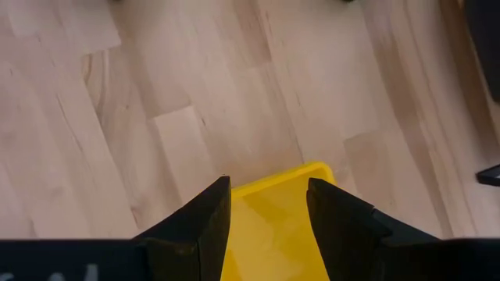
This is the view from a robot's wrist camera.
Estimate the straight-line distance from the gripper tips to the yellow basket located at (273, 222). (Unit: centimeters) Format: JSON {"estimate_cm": 17.0}
